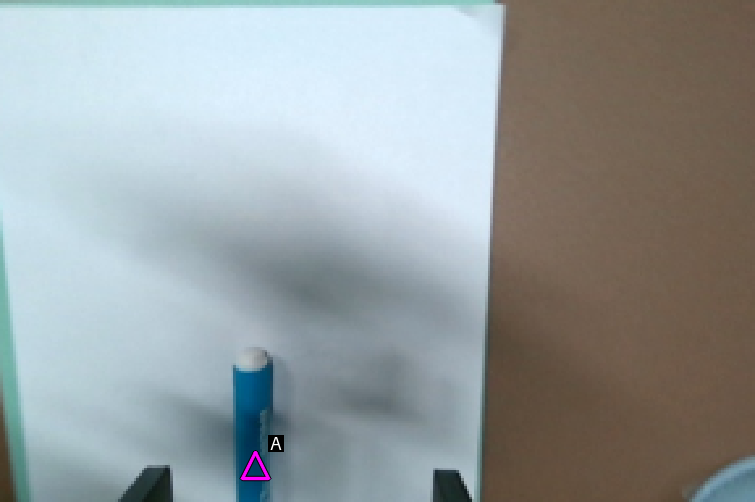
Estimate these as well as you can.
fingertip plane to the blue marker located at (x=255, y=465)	2.8 in
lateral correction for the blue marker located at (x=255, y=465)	Left
